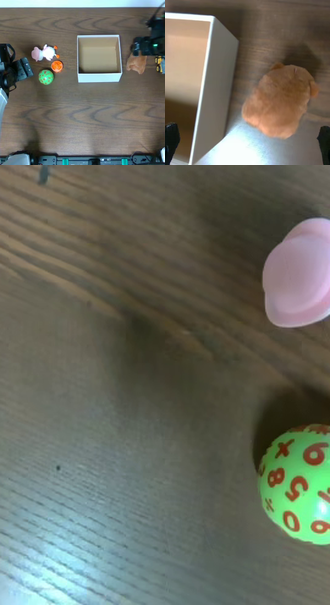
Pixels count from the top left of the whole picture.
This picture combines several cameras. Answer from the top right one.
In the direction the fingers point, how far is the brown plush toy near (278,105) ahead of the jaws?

2.9 in ahead.

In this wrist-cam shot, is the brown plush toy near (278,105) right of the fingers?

yep

